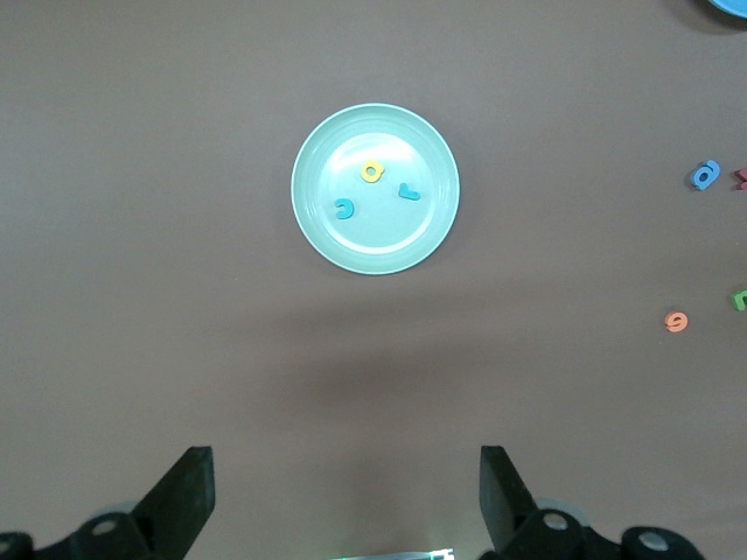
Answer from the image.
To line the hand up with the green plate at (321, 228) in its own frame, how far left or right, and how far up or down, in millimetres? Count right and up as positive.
[-58, 97]
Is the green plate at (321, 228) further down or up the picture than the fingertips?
up
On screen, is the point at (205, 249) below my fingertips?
no
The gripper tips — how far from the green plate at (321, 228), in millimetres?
413
